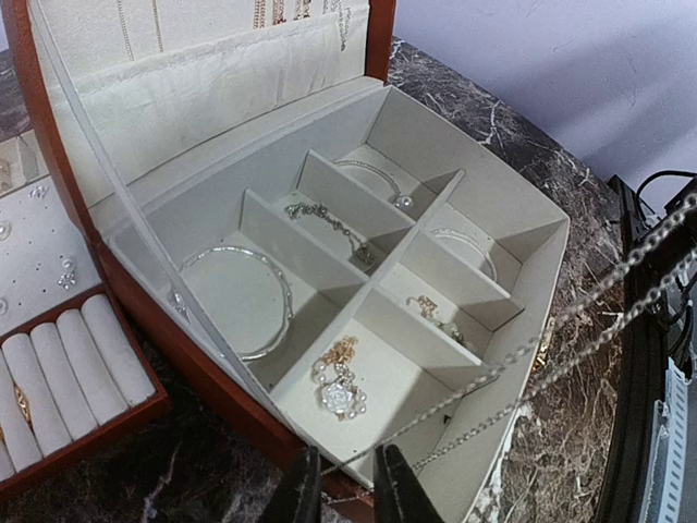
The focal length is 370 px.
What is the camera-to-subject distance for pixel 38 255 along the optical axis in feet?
0.476

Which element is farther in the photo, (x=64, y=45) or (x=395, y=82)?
(x=395, y=82)

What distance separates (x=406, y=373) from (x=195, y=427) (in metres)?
0.111

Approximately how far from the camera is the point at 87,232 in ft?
0.390

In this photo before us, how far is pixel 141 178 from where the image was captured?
0.145 m

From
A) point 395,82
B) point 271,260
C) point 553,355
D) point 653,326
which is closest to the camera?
point 271,260

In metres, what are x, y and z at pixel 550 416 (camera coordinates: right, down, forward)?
(0.139, 0.102, 0.206)

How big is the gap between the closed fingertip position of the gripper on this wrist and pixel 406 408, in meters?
0.098

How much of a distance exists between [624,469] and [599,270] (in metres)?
0.199

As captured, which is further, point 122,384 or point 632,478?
point 632,478

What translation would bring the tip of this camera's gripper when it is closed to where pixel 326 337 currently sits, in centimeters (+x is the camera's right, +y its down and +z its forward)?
(-0.8, -2.1, 7.0)

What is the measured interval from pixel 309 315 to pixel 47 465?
149mm

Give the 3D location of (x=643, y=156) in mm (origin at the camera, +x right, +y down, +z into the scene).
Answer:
(495, -173, 452)

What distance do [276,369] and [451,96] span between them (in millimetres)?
403

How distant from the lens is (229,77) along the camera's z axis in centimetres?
15.9

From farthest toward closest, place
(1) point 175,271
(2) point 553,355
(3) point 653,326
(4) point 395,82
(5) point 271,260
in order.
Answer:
1. (4) point 395,82
2. (3) point 653,326
3. (2) point 553,355
4. (5) point 271,260
5. (1) point 175,271

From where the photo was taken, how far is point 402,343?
0.630 ft

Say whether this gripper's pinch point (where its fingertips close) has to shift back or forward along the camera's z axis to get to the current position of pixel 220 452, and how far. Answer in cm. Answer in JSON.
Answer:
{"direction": "forward", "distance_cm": 5.5}

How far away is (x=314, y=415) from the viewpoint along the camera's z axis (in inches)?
6.51

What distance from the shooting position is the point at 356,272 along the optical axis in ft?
0.587

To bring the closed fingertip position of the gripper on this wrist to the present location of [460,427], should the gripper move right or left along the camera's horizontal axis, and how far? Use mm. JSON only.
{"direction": "right", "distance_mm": 56}

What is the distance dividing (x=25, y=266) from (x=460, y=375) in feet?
0.749

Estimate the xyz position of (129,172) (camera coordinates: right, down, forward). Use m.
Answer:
(-0.090, -0.038, 0.139)

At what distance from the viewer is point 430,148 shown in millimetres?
265

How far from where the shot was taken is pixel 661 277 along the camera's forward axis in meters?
0.325

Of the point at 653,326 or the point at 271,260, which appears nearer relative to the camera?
the point at 271,260

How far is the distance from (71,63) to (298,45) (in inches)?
5.02
